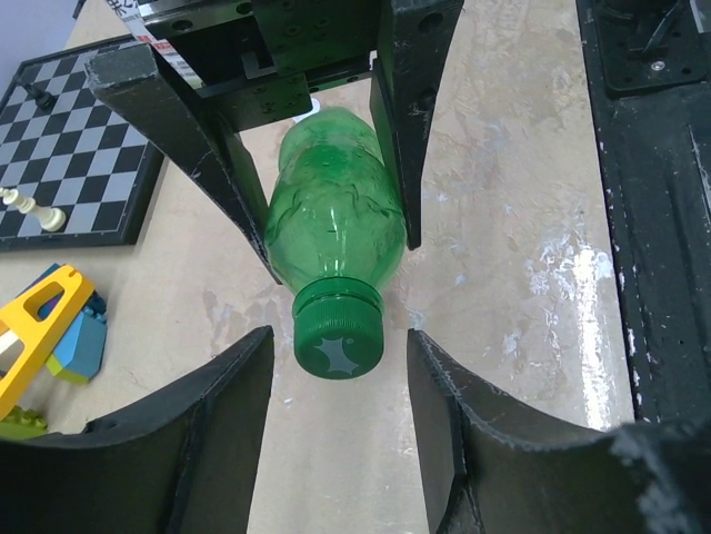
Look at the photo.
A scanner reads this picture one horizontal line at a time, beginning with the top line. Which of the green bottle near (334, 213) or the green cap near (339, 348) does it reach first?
the green bottle
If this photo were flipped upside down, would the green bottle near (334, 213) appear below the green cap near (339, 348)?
yes
